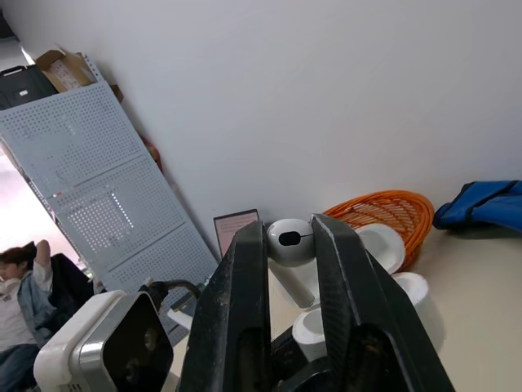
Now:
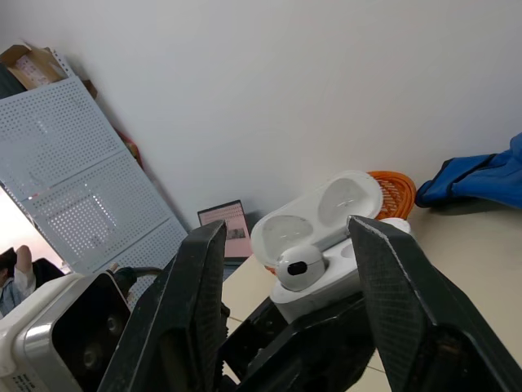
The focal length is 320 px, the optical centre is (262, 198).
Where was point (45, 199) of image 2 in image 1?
[68, 198]
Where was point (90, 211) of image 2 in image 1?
[110, 211]
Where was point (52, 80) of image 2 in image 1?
[82, 84]
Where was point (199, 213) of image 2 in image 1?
[215, 219]
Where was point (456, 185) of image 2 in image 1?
[476, 210]
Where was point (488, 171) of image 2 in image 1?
[509, 198]
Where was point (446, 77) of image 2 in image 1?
[470, 102]
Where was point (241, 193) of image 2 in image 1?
[257, 202]
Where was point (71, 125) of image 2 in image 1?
[97, 127]
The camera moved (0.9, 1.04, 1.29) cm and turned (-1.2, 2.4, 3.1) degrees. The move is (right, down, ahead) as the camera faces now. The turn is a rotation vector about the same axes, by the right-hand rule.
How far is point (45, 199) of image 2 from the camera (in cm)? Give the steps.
Match in image 1: (68, 198)
Lens distortion: small
Corrected for the turn = (68, 198) rotated by (1.2, -2.4, -3.1) degrees = (49, 202)
Disparity in x = 49 - 45 = 4 px, too small to triangulate
Depth by eye ≈ 114.2 cm
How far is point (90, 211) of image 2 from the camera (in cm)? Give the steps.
Match in image 1: (110, 211)
Lens distortion: small
Corrected for the turn = (110, 211) rotated by (1.2, -2.4, -3.1) degrees = (94, 213)
Disparity in x = 94 - 90 = 4 px, too small to triangulate
Depth by eye ≈ 121.9 cm
